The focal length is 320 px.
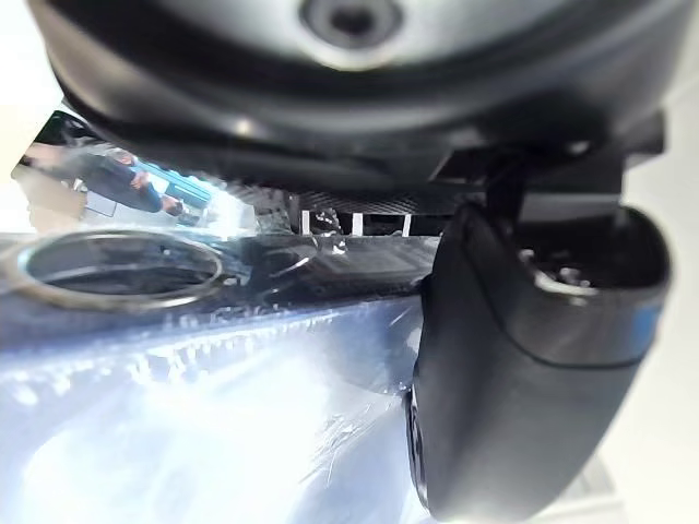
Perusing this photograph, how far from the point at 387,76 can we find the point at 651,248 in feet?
0.122

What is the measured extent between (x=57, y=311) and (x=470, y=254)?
59 mm

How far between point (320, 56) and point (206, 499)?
0.075m

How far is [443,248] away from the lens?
51mm

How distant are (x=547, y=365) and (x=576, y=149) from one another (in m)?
0.028

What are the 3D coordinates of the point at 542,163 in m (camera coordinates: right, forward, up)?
(0.023, 0.041, 0.015)

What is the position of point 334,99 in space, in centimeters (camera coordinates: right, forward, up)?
(-0.3, 4.0, 2.2)

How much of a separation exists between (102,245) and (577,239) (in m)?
0.086

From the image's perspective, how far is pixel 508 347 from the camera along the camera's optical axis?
3.9 cm

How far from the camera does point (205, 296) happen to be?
0.183 ft

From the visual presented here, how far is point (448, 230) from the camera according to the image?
4.9 cm

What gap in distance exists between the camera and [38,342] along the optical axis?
0.041 metres

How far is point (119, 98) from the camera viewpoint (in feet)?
0.131

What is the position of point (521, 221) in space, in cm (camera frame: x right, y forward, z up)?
(2.0, 4.0, 0.7)

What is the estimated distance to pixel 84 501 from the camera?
0.047 m

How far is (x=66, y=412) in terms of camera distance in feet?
0.138

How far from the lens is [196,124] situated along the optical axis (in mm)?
42

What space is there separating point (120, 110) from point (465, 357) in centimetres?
5.6

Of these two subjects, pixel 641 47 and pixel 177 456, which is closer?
pixel 641 47
